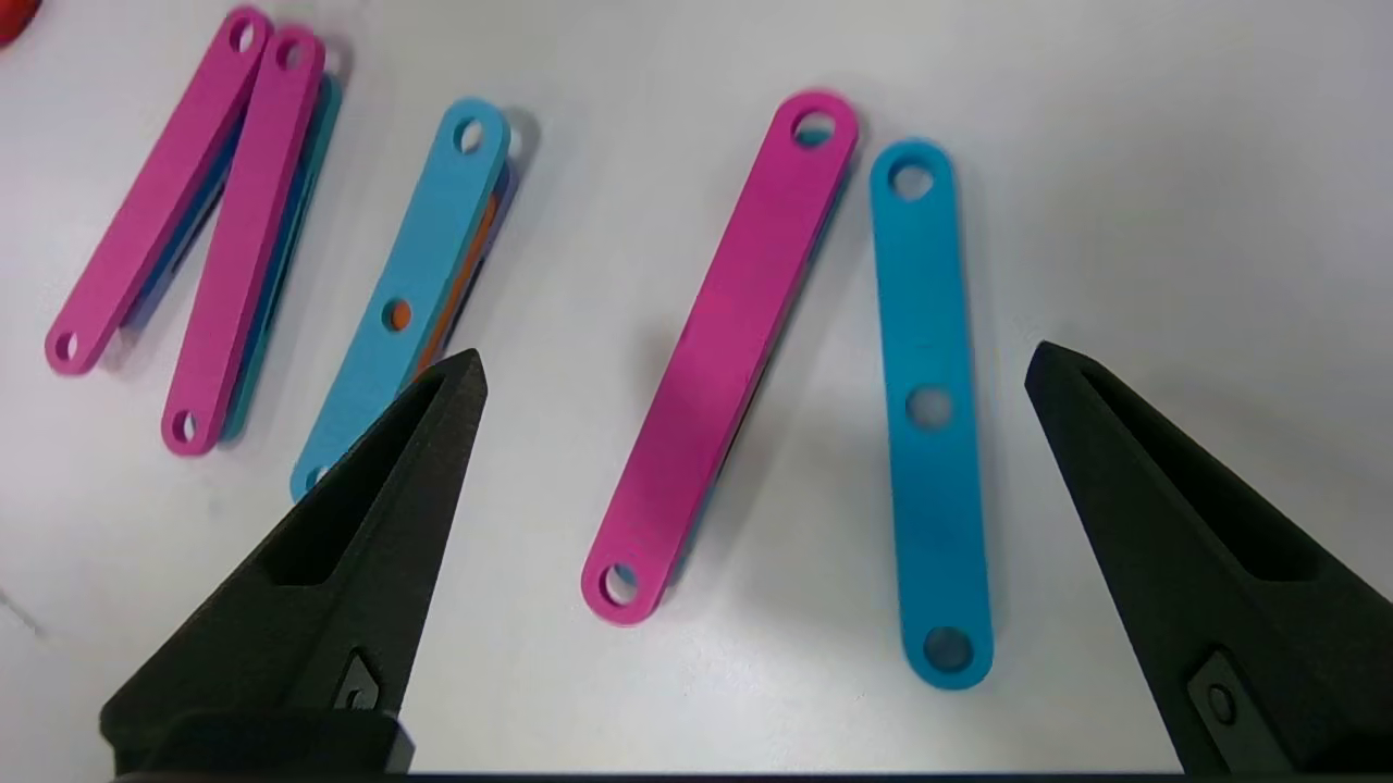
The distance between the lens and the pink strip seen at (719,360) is 16 centimetres.
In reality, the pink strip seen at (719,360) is 2 centimetres wide.
